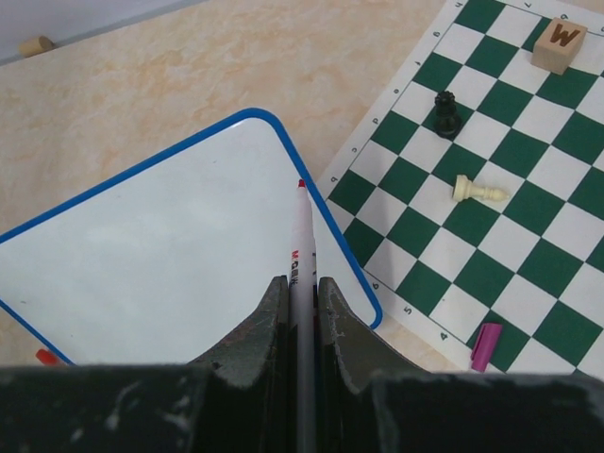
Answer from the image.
Depth comparison between the spot at pixel column 73, row 76 and the spot at pixel column 138, row 290: which is farther? Answer: the spot at pixel column 73, row 76
Depth comparison between the spot at pixel column 100, row 153 and the spot at pixel column 131, row 309: which is farther? Answer: the spot at pixel column 100, row 153
Depth comparison between the spot at pixel column 300, row 164 and the spot at pixel column 23, row 306: which is farther? Answer: the spot at pixel column 23, row 306
